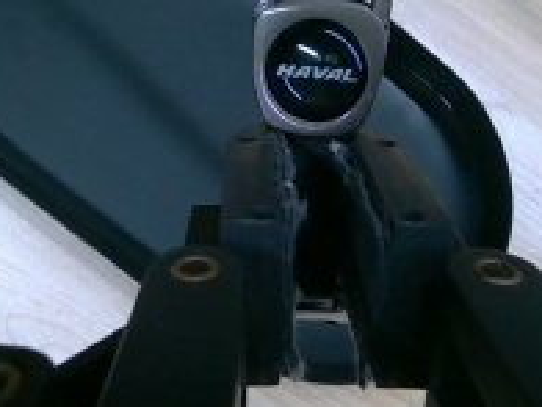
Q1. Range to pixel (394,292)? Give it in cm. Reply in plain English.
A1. The camera is separated from pixel (394,292) by 7.6 cm.

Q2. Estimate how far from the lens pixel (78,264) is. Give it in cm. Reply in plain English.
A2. Pixel (78,264) lies at roughly 28.0 cm from the camera.

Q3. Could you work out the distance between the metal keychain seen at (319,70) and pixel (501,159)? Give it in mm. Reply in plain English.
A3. The straight-line distance between the metal keychain seen at (319,70) and pixel (501,159) is 209 mm.

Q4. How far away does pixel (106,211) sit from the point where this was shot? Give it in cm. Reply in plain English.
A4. Pixel (106,211) sits 28.0 cm from the camera.

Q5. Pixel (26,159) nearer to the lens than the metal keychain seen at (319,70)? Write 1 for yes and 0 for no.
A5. 0

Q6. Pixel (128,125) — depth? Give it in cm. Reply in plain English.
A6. In this image, the depth of pixel (128,125) is roughly 28.0 cm.

